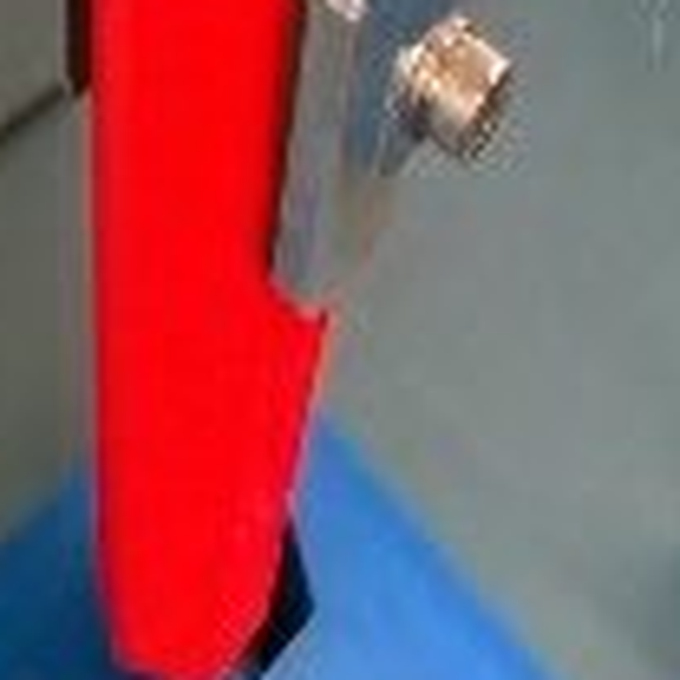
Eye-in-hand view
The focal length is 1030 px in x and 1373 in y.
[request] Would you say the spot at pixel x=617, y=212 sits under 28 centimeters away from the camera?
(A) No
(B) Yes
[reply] A
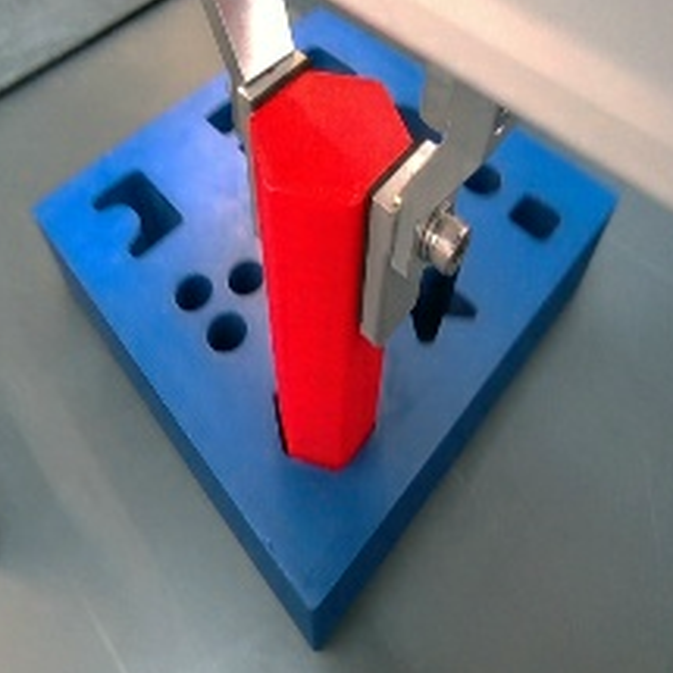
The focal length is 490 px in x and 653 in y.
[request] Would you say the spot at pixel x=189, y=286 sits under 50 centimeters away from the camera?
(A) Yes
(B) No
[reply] A
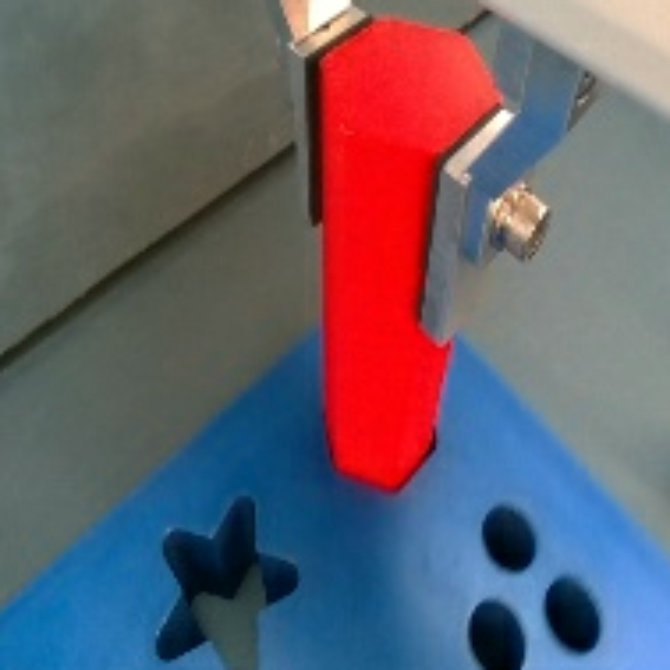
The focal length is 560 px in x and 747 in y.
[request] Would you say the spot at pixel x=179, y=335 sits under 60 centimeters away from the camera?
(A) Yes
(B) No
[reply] A
